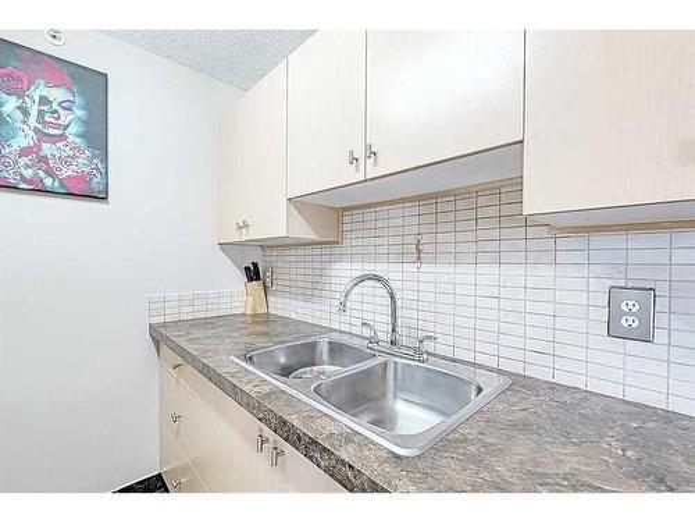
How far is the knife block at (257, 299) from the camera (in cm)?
201.0
